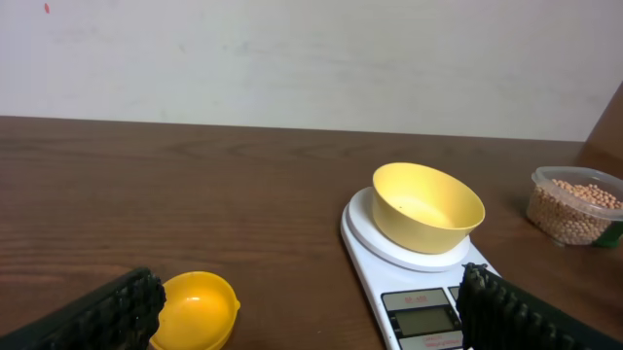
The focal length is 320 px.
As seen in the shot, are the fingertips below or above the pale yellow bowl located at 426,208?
below
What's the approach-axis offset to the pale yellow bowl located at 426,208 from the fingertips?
25.1 centimeters
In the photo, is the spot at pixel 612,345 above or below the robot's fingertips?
below
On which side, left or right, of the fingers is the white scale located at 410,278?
right
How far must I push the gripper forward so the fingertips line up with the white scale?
15.9 centimeters
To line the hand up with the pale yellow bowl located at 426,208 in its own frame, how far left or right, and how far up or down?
right 13.5 centimeters, down 12.9 centimeters
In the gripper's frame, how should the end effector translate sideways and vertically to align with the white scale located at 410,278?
right 9.3 centimeters, down 15.1 centimeters
